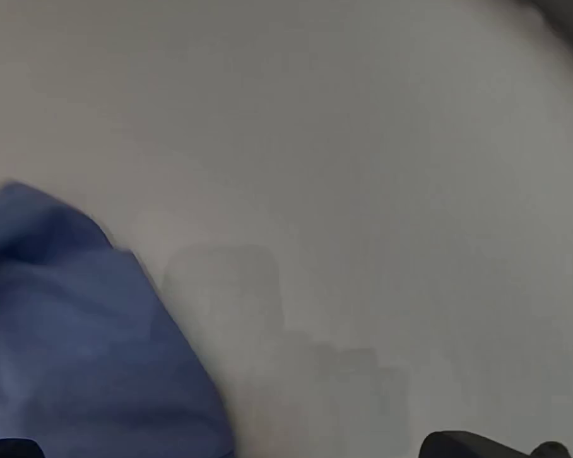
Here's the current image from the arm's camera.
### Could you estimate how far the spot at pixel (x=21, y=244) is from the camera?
15.1 centimetres.

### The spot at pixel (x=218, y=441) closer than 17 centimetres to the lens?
Yes.

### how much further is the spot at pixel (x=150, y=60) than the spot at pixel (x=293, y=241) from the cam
6.2 centimetres.

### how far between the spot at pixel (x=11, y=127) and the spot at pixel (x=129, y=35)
13.0 centimetres.

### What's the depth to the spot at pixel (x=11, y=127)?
19.3 centimetres.

